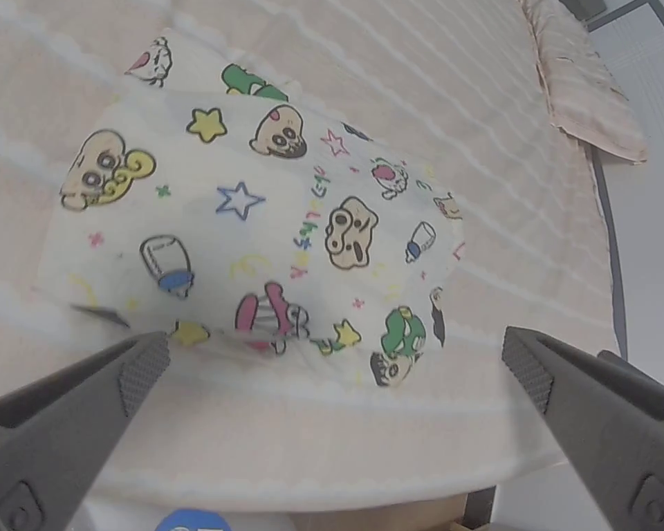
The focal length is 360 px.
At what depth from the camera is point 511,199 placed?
0.51 meters

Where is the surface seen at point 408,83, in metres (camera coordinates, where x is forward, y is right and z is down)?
(0.391, 0.095, -0.218)

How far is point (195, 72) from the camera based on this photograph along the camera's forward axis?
7.99 inches

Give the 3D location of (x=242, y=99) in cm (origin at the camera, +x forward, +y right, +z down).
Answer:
(20.9, -5.9, -10.4)

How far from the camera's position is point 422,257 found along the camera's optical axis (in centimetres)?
29.1

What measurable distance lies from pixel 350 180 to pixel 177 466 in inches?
8.62

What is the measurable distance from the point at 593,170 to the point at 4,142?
131.2 centimetres

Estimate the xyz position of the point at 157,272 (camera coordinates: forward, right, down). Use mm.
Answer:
(188, -95, 7)

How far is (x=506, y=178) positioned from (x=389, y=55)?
272 mm

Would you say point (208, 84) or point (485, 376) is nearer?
point (208, 84)

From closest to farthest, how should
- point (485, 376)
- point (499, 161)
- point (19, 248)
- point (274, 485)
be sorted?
point (19, 248), point (274, 485), point (485, 376), point (499, 161)

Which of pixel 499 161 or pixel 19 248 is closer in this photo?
pixel 19 248

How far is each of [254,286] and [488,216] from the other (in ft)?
1.19

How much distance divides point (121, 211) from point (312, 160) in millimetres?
125

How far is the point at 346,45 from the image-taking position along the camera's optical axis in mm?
332

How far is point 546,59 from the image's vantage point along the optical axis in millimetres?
764

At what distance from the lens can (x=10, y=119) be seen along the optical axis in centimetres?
15.3

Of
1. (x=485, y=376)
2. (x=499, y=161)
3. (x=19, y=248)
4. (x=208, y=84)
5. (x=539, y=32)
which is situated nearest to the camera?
(x=19, y=248)

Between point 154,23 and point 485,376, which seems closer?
point 154,23

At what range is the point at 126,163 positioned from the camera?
17.3cm

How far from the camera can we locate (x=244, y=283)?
0.21m

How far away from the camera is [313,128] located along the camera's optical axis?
0.25m

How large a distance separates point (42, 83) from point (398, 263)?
275 millimetres
